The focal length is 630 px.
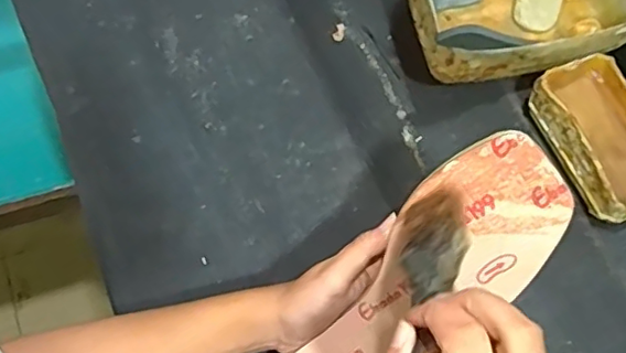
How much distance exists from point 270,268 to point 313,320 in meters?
0.105

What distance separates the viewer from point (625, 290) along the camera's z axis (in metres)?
0.476

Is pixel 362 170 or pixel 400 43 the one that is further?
pixel 400 43

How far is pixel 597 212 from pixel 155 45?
1.274 feet

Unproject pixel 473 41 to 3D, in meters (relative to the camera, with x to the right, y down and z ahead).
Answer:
(0.117, -0.098, 0.466)

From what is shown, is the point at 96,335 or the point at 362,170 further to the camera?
the point at 362,170

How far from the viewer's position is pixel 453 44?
465mm

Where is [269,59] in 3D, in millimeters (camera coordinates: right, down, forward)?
(-37, -100, 546)

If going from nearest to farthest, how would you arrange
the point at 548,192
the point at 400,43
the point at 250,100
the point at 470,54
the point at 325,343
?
the point at 548,192, the point at 325,343, the point at 470,54, the point at 250,100, the point at 400,43

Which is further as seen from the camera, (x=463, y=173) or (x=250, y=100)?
(x=250, y=100)

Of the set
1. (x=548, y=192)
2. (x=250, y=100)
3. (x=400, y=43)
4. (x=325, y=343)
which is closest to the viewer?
(x=548, y=192)

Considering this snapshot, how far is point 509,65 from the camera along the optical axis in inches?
19.48

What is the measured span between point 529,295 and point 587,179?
4.13 inches

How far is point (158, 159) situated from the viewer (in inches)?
20.03

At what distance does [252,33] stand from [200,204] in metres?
0.162

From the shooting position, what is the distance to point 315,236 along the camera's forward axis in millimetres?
487

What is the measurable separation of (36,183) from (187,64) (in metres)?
0.345

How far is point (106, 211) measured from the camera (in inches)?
19.03

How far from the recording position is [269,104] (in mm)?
529

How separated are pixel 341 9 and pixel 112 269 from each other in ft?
1.061

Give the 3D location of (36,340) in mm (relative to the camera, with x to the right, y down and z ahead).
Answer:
(-180, 107, 404)

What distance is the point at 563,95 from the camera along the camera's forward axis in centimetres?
52.7

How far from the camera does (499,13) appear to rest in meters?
0.562
